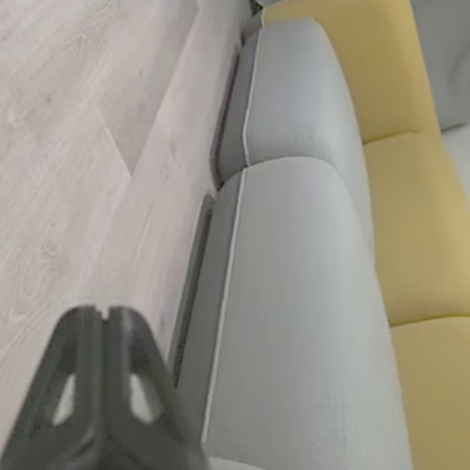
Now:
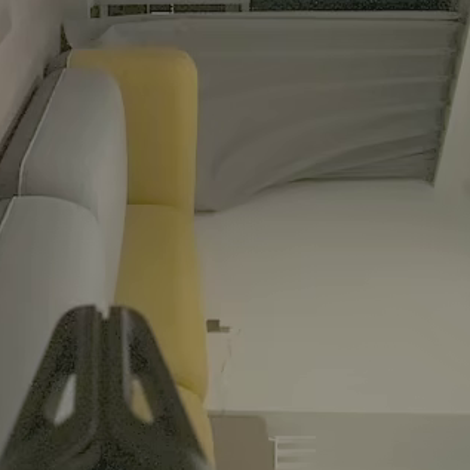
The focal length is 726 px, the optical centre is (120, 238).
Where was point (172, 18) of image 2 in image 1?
out of view
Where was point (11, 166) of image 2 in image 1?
[233, 140]
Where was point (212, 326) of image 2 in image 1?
out of view
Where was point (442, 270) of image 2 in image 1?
out of view
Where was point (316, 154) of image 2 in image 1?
out of view
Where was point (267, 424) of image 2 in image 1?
out of view
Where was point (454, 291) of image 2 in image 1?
out of view
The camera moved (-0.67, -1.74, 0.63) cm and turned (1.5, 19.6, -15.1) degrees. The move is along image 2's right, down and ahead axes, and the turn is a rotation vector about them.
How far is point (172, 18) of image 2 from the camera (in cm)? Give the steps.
Same point in image 1: out of view, so can't triangulate
Estimated depth ≈ 377.4 cm
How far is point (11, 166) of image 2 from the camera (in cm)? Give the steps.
Same point in image 1: (233, 140)
Lens distortion: small
With the camera's turn undone = (233, 140) rotated by (-1.5, -19.6, 15.1) degrees = (4, 159)
Shift in x = 4 − 11 = -7 px, too small to triangulate
Estimated depth ≈ 210.5 cm
